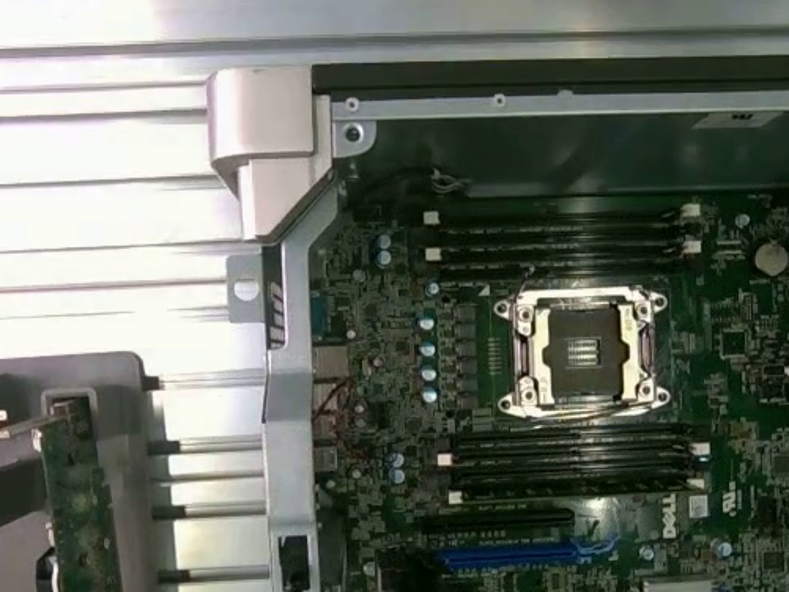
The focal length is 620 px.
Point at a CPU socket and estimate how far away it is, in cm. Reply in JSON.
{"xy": [581, 340], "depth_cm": 35.9}
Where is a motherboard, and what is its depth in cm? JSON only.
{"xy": [561, 408], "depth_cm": 36.0}
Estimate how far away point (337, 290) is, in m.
0.357
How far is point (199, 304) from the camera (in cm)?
37.3
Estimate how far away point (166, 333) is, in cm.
37.3
